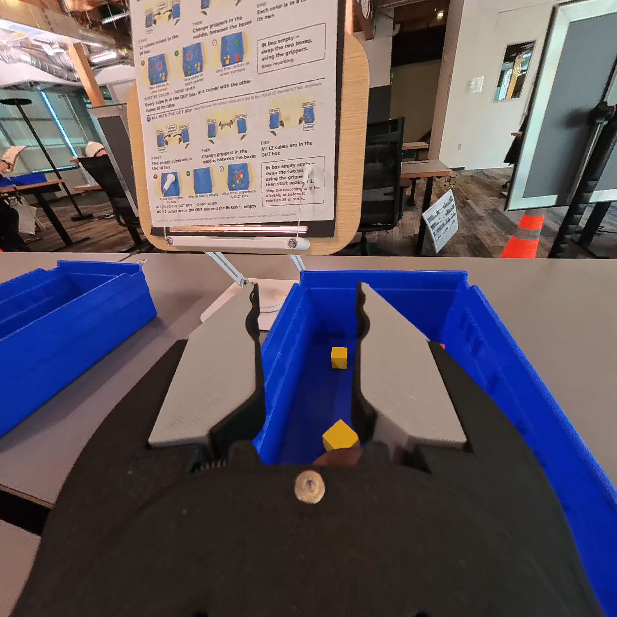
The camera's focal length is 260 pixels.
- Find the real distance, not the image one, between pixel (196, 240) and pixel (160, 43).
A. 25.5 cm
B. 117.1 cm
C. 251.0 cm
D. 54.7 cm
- A
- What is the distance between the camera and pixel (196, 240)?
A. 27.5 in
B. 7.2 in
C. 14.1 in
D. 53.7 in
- C
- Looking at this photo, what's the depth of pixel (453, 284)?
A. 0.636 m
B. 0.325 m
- B
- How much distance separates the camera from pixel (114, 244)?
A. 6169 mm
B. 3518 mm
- B
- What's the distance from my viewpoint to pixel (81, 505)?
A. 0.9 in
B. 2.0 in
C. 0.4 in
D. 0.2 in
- B
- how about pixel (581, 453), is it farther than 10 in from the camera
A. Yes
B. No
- B
